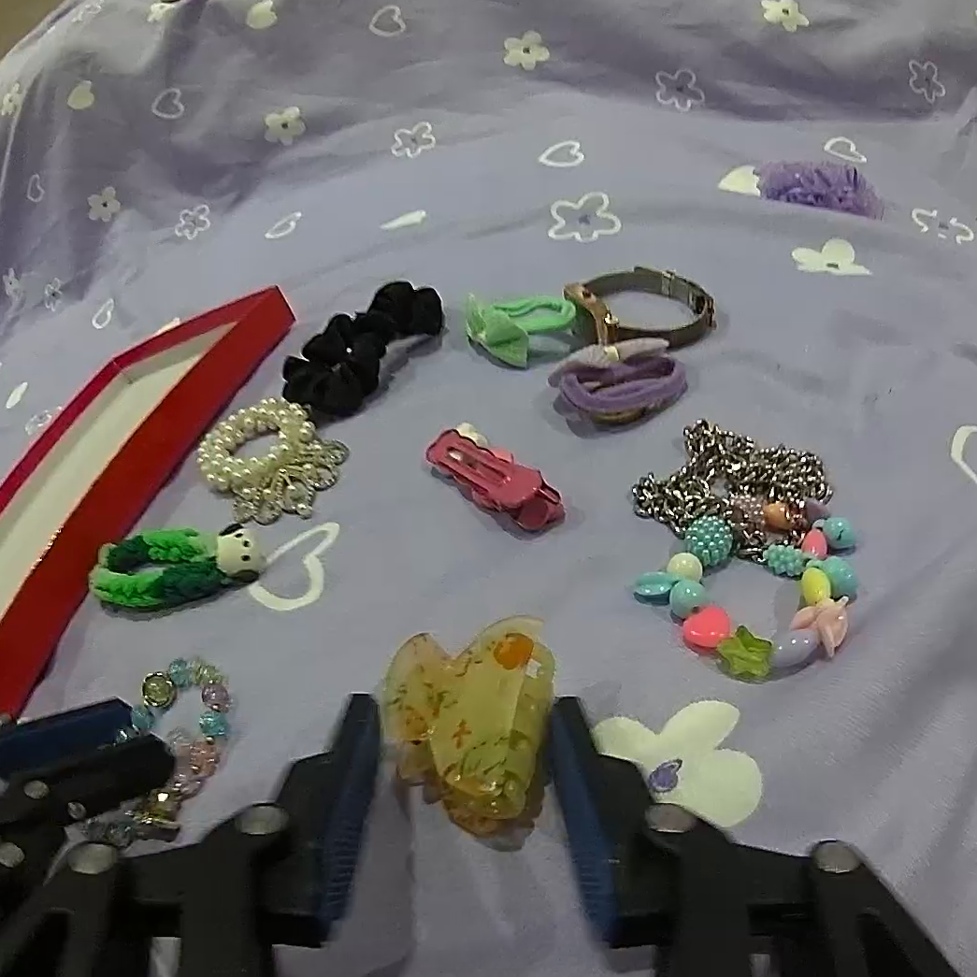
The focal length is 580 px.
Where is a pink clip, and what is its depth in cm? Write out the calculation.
Location: (491, 475)
Edges: (480, 507), (511, 456)
Span in the image = sqrt((511 - 480)^2 + (507 - 456)^2) = 60 px
Actual span ≈ 1.9 cm
Distance = focal length * actual span / span in the image = 580 * 1.9 / 60 = 18.4 cm
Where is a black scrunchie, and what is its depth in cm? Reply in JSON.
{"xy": [335, 369], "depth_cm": 24.8}
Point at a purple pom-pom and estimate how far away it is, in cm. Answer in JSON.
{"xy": [812, 184], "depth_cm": 22.9}
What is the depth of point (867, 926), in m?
0.050
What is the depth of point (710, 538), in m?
0.144
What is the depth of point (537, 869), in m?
0.104
